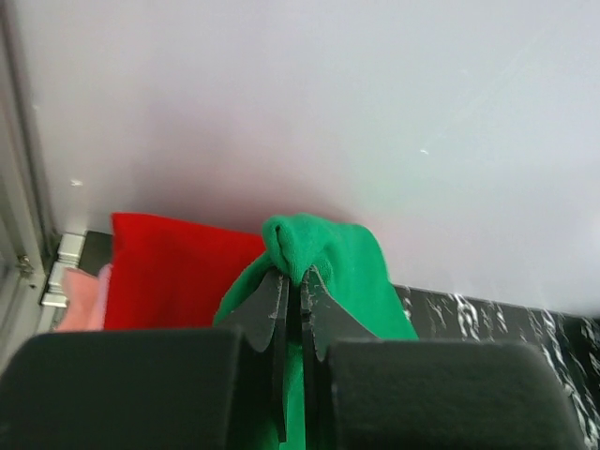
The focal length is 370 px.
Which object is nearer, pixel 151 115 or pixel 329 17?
pixel 329 17

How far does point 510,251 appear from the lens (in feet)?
1.32

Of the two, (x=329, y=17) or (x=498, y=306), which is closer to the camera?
(x=329, y=17)

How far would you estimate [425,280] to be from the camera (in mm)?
487

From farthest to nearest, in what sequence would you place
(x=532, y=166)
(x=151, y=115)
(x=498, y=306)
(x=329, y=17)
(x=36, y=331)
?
(x=498, y=306) > (x=36, y=331) > (x=532, y=166) > (x=151, y=115) > (x=329, y=17)

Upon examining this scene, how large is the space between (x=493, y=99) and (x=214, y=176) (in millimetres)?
182

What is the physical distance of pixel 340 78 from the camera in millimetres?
186

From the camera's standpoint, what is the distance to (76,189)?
0.893 feet

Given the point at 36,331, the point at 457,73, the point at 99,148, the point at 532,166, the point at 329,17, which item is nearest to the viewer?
the point at 329,17

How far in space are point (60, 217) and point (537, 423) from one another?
360mm

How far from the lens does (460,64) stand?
18.0cm

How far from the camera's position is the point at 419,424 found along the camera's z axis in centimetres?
3.6

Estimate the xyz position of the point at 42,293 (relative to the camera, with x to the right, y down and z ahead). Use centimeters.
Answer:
(-22.7, 5.7, 31.7)

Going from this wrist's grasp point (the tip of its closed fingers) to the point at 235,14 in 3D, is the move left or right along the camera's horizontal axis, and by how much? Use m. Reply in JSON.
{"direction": "left", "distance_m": 0.026}

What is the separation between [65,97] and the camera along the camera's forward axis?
0.631 feet

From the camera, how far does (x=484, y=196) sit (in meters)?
0.29

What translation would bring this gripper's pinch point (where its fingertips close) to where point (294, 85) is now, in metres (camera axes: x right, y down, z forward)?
(-0.002, -0.093, 0.040)

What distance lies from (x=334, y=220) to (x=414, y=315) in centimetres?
24.3

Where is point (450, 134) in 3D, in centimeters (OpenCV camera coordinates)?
(9.2, -5.8, 22.6)

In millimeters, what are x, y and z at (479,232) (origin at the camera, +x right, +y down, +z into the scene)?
(174, 4, 356)

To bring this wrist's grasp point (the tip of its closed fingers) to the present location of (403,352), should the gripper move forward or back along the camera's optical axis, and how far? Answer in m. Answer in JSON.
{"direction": "back", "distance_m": 0.109}

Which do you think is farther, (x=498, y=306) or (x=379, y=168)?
(x=498, y=306)

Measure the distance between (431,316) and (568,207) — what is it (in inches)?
9.58

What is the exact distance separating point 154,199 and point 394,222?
20.5 centimetres

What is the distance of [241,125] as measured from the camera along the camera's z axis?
0.21 metres

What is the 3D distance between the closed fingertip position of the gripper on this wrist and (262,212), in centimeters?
16.4

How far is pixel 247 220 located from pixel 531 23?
0.765ft
